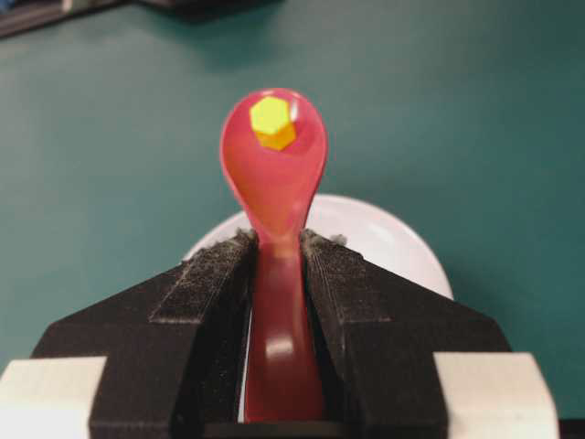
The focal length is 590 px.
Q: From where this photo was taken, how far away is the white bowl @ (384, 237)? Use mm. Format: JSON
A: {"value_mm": 326}
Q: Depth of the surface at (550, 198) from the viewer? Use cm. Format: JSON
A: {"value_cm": 39.3}
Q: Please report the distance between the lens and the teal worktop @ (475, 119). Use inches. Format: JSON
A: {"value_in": 17.5}
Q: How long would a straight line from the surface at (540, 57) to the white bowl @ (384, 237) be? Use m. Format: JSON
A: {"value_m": 0.247}
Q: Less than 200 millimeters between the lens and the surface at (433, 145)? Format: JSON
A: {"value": false}
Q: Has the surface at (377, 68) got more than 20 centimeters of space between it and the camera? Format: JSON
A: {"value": true}
